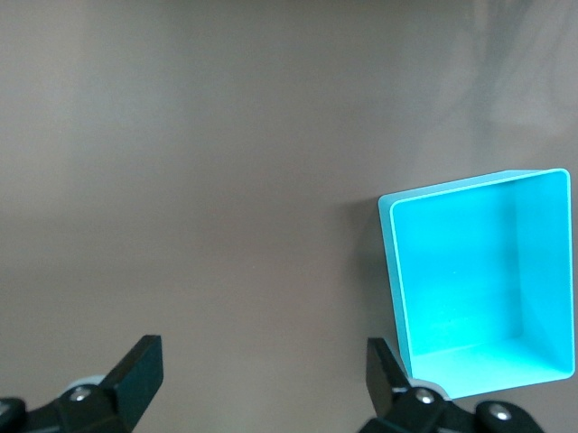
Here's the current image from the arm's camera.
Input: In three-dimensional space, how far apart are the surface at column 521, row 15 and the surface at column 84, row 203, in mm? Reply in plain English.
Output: In the real scene, the surface at column 521, row 15 and the surface at column 84, row 203 are separated by 730 mm, point to point.
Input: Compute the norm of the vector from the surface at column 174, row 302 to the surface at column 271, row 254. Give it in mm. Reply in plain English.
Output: The segment joining the surface at column 174, row 302 and the surface at column 271, row 254 has a length of 181 mm.
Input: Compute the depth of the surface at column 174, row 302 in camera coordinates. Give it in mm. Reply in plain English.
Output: The distance between the lens and the surface at column 174, row 302 is 580 mm.
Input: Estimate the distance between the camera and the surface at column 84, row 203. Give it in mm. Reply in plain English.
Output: Seen from the camera, the surface at column 84, row 203 lies at a depth of 548 mm.
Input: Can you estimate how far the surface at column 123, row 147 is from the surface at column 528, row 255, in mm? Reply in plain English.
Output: The real-world distance between the surface at column 528, row 255 and the surface at column 123, row 147 is approximately 656 mm.
